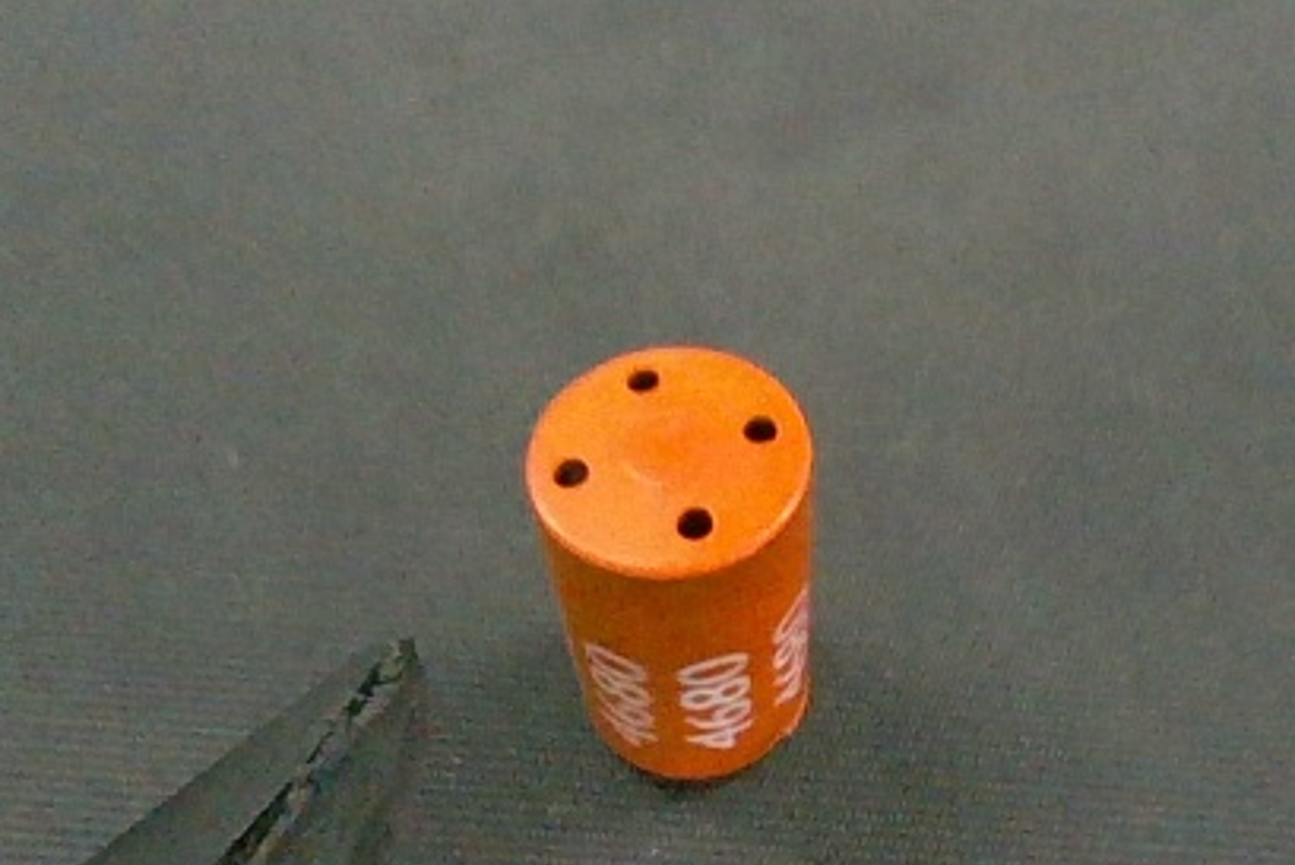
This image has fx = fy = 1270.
To grasp the orange cap, what opening width is needed? Give it in centimetres.
Answer:
Best guess: 4.0 centimeters.
